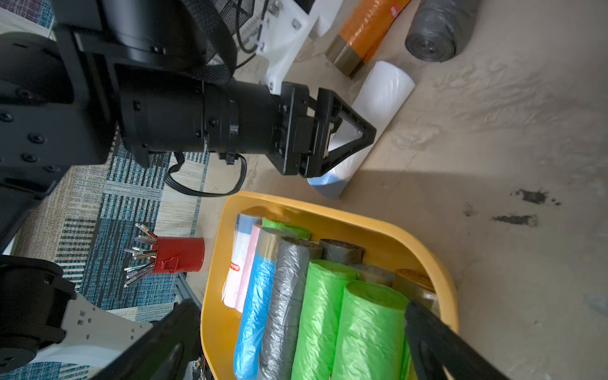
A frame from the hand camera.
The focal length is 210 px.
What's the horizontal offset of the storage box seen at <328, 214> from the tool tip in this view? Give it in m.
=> Right 0.025 metres
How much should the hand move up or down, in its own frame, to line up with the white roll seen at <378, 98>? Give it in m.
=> Up 0.067 metres
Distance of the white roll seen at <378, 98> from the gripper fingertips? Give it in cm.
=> 20.4 centimetres
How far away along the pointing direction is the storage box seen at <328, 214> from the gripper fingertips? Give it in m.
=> 0.103 metres
